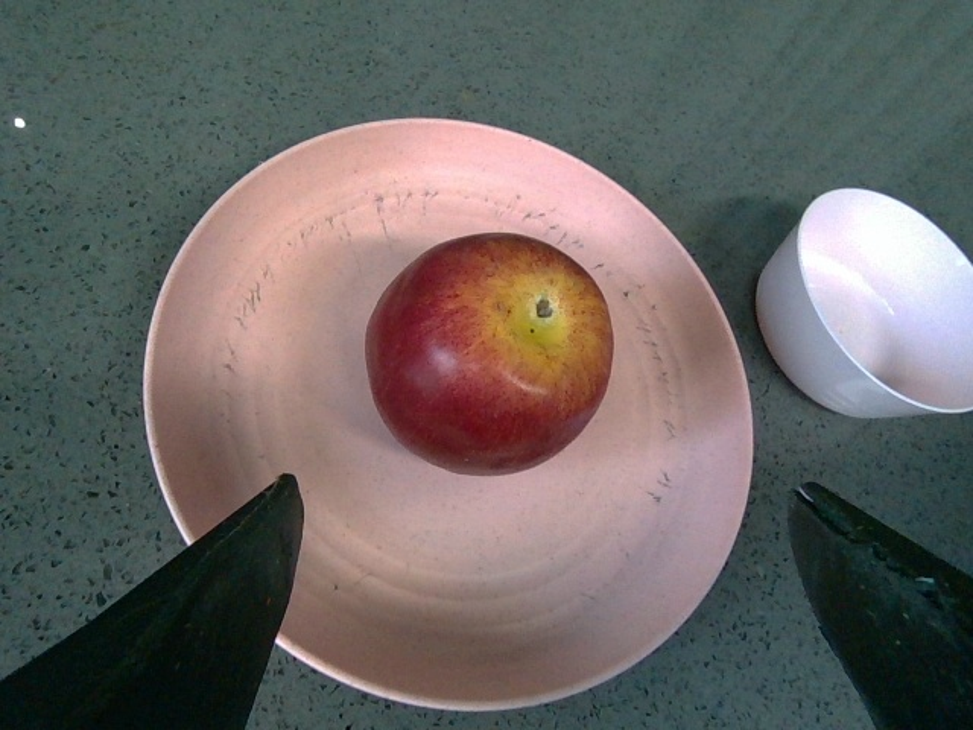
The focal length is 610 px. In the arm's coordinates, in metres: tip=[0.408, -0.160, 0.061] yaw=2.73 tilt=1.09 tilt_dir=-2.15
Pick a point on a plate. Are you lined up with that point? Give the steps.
Plate: pixel (450, 592)
Where the gripper would land if lowered straight down: (398, 612)
Error right in the picture ≈ 0.017 m
Error up in the picture ≈ 0.009 m
Picture right, in the arm's axes = (cos(yaw), sin(yaw)) = (cos(2.73), sin(2.73)) = (-0.916, 0.400)
Picture up, in the arm's axes = (-sin(yaw), cos(yaw)) = (-0.400, -0.916)
Move = error right × picture right + error up × picture up = 0.017 × (-0.916, 0.400) + 0.009 × (-0.400, -0.916) = (-0.019, -0.001) m
Goal = tip + move = (0.408, -0.160) + (-0.019, -0.001) = (0.389, -0.161) m
Distance to move = √((-0.019)² + (-0.001)²) = 0.019 m
Lined up (within 0.02 m)? 0.019 < 0.02, so yes
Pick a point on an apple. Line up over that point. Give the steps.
Apple: pixel (491, 342)
Where the gripper would land if lowered straight down: (398, 612)
Error right in the picture ≈ 0.005 m
Error up in the picture ≈ 0.060 m
Picture right, in the arm's axes = (cos(yaw), sin(yaw)) = (cos(2.73), sin(2.73)) = (-0.916, 0.400)
Picture up, in the arm's axes = (-sin(yaw), cos(yaw)) = (-0.400, -0.916)
Move = error right × picture right + error up × picture up = 0.005 × (-0.916, 0.400) + 0.060 × (-0.400, -0.916) = (-0.029, -0.053) m
Goal = tip + move = (0.408, -0.160) + (-0.029, -0.053) = (0.379, -0.213) m
Distance to move = √((-0.029)² + (-0.053)²) = 0.060 m
Lined up to begin with (within 0.02 m)? 0.060 ≥ 0.02, so no
